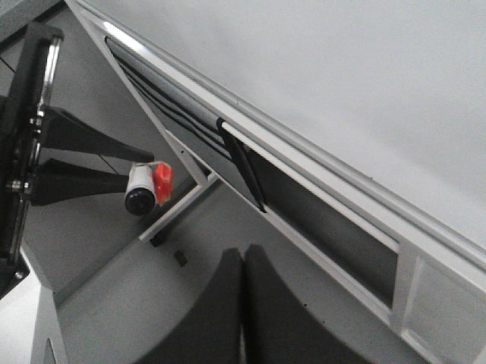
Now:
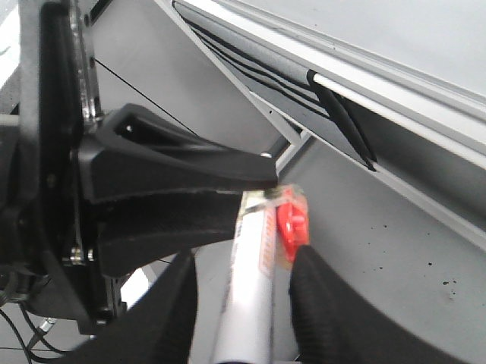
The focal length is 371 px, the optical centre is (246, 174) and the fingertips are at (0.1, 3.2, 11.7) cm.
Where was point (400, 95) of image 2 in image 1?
[289, 151]
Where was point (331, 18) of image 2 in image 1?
[236, 81]
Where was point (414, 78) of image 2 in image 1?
[298, 140]
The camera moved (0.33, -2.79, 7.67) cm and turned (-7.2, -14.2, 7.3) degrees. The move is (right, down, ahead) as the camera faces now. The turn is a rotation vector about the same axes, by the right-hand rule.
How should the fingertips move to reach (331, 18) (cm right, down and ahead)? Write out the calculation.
In image 1: (236, 81)
Lens distortion: small, but the shift is too small to rely on once the turn is undone
Depth by eye: about 28.9 cm
Right of the camera: about 6.6 cm
Down from the camera: about -12.0 cm
From the fingertips = (right, down, depth) - fingertips = (6.6, -12.0, 28.9) - (0.1, 3.2, 11.7) = (6.5, -15.2, 17.2) cm
If I closed now, would that point be between the fingertips? no
